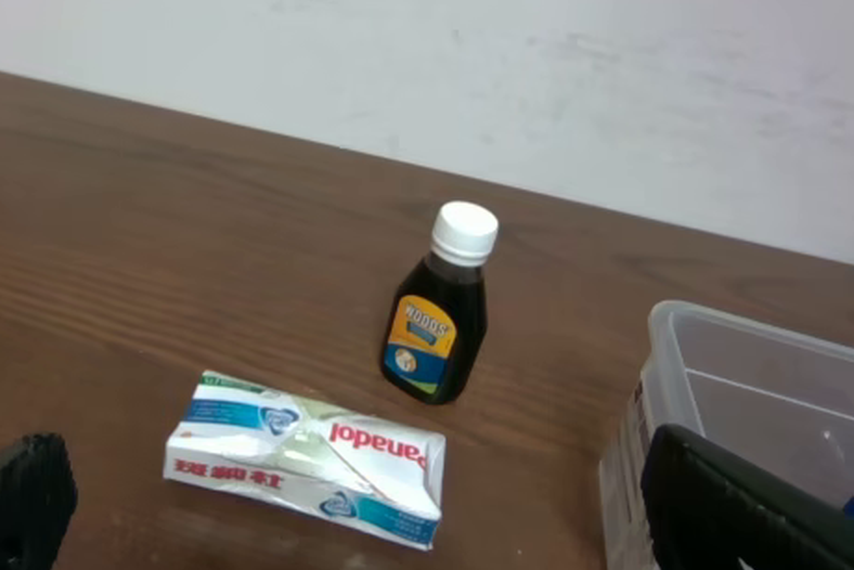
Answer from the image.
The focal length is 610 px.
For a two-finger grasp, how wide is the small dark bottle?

4.6 cm

